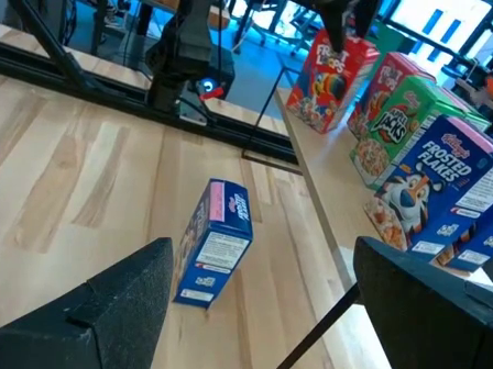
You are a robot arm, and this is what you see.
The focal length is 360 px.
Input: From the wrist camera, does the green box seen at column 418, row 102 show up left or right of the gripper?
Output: That's right.
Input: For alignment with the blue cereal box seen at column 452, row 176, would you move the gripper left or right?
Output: Right.
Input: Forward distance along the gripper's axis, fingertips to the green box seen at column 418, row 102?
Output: 11.7 in ahead.
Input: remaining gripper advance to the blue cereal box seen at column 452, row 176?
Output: Roughly 7.3 in.
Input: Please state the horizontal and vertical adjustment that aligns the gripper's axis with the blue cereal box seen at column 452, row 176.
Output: Move 6.6 in to the right and 1.3 in down.
